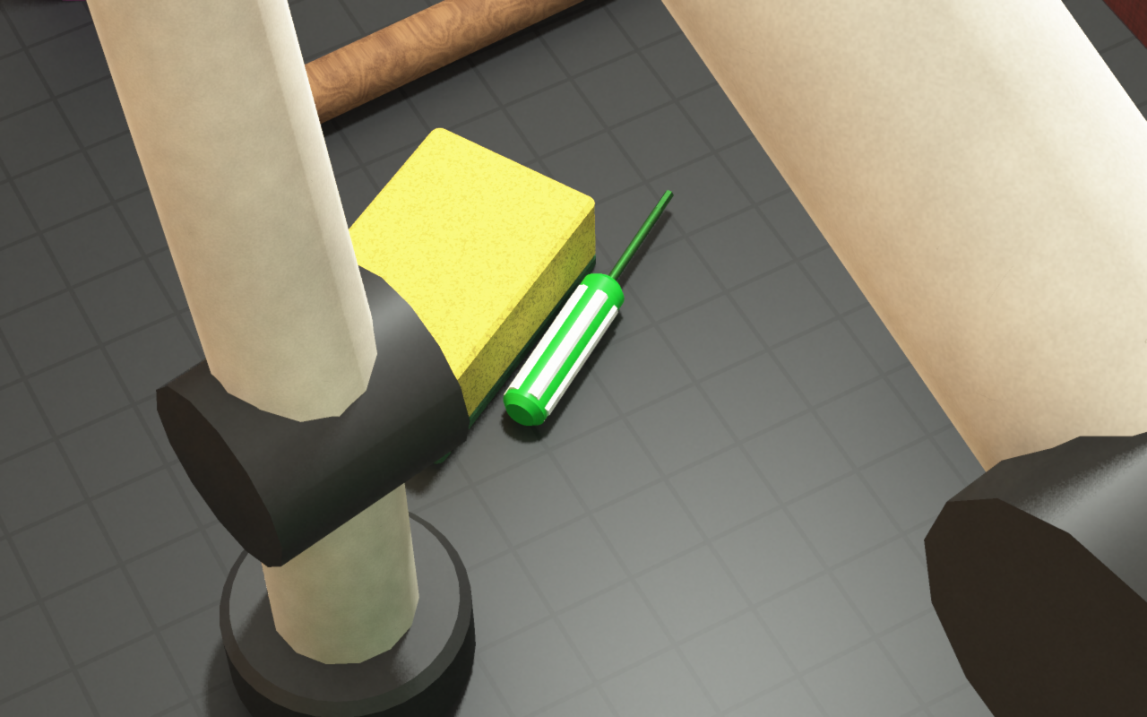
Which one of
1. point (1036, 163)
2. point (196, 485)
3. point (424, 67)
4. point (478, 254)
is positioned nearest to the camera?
point (1036, 163)

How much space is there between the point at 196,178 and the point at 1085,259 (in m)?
0.392

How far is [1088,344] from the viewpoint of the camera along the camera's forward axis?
15.94 inches

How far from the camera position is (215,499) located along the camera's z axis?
2.830 ft

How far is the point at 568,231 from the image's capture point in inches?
40.83

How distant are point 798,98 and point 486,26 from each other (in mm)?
719

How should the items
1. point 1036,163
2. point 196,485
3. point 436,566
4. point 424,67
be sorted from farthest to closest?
1. point 424,67
2. point 436,566
3. point 196,485
4. point 1036,163

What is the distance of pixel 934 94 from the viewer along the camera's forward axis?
0.409 meters

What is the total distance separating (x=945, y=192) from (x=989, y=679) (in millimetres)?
82

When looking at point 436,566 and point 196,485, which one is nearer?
point 196,485

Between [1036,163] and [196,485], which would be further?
[196,485]

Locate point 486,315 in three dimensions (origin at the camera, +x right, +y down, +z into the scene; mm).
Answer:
(-32, -16, 1013)

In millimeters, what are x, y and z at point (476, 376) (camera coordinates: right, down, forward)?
(-36, 7, 1014)

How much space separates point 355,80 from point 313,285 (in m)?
0.332

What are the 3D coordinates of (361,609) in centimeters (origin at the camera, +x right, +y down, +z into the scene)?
(-7.0, 8.3, 90.8)

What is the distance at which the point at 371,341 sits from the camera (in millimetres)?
828

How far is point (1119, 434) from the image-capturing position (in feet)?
1.327

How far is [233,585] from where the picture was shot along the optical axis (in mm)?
953

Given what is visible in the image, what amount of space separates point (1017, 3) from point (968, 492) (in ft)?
0.245

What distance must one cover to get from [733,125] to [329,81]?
16.6 cm

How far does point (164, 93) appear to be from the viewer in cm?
73.1

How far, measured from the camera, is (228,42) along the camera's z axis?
722 millimetres
